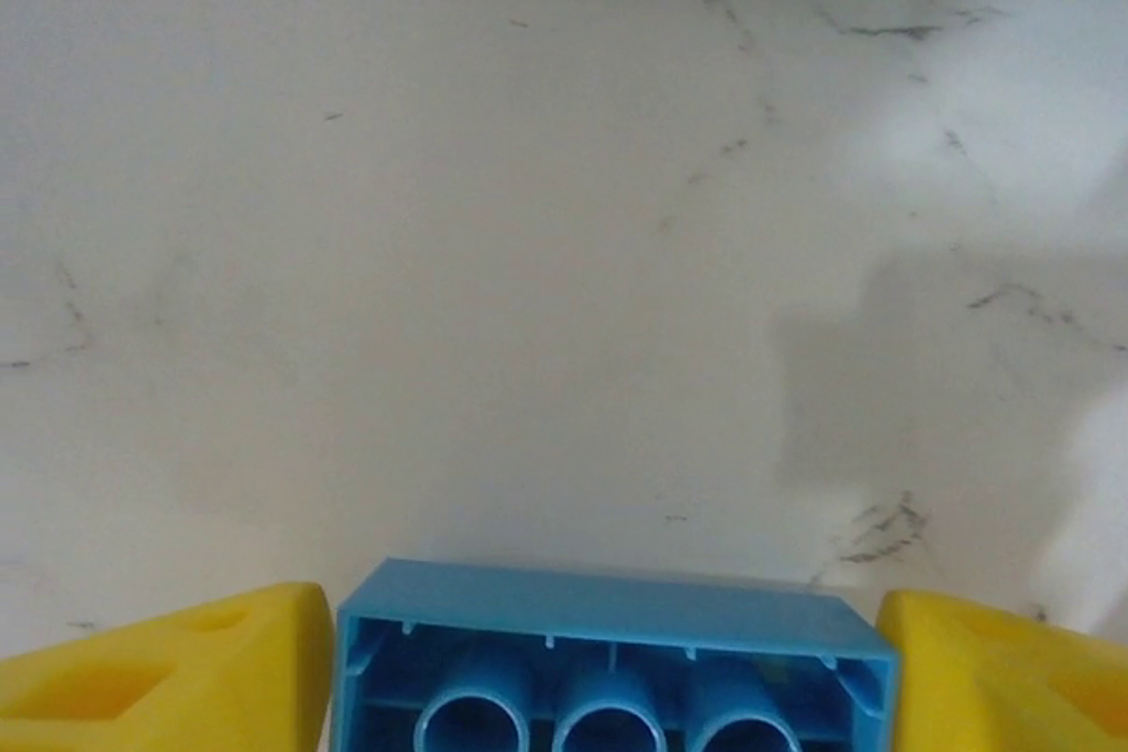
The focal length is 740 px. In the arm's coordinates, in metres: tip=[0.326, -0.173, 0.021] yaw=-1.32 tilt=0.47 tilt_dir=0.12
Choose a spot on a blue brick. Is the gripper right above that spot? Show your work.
Blue brick: pixel (608, 631)
Where the gripper would land: (603, 625)
Error right in the image ≈ 0.000 m
Error up in the image ≈ 0.003 m
Image right, in the arm's axes = (cos(yaw), sin(yaw)) = (cos(-1.32), sin(-1.32)) = (0.248, -0.969)
Image up, in the arm's axes = (-sin(yaw), cos(yaw)) = (0.969, 0.248)
Move = error right · image right + error up · image up = 0.000 · (0.248, -0.969) + 0.003 · (0.969, 0.248) = (0.003, 0.001) m
New position = tip + move = (0.326, -0.173) + (0.003, 0.001) = (0.329, -0.172) m
Distance to move = √(0.003² + 0.001²) = 0.003 m
Lined up (within 0.02 m)? 0.003 < 0.02, so yes
